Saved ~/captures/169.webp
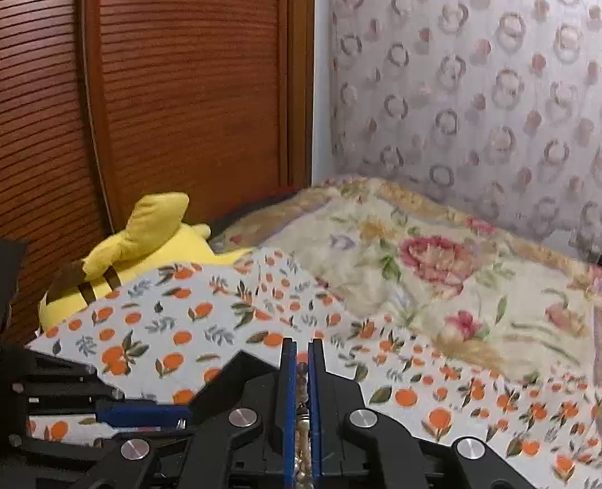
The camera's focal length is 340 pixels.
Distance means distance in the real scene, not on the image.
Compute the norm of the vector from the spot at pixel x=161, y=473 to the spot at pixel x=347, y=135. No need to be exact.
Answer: approx. 2.26 m
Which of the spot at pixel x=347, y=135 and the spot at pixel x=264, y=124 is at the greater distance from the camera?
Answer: the spot at pixel x=347, y=135
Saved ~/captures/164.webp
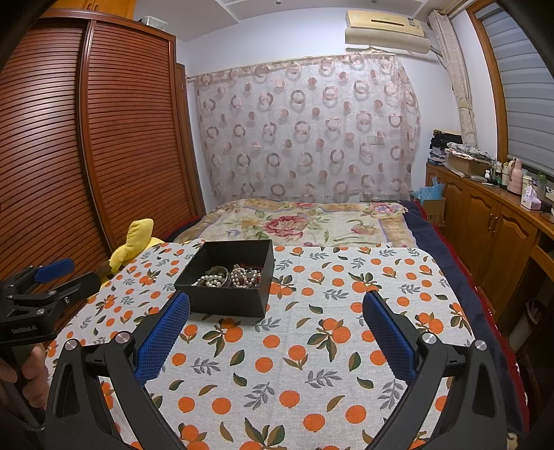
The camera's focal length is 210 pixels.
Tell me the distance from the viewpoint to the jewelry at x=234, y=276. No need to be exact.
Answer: approx. 0.33 m
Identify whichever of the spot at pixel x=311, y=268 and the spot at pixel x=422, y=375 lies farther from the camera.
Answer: the spot at pixel x=311, y=268
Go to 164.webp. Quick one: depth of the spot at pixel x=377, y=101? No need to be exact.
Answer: approx. 1.58 m
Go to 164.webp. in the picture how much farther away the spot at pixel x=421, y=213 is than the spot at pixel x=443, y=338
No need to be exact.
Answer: approx. 0.94 m
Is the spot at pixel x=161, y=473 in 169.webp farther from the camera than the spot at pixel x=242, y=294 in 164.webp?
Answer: no
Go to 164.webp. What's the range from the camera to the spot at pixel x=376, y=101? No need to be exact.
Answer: approx. 1.59 m
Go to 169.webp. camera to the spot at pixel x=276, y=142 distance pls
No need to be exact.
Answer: approx. 1.25 m
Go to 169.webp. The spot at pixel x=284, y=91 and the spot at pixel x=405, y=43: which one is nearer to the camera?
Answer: the spot at pixel x=284, y=91
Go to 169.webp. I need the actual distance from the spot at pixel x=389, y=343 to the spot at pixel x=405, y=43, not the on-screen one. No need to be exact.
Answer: approx. 1.73 m
